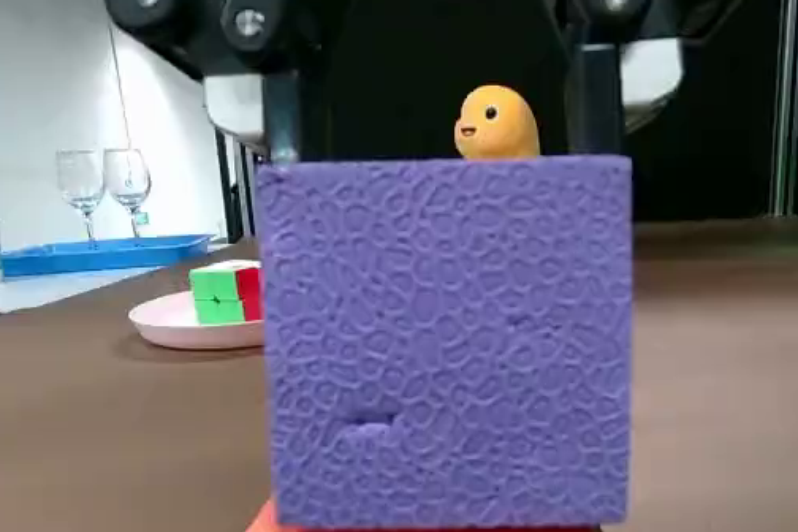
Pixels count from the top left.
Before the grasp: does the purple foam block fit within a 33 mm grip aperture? No
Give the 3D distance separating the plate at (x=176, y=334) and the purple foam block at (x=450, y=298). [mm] 425 mm
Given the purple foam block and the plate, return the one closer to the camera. The purple foam block
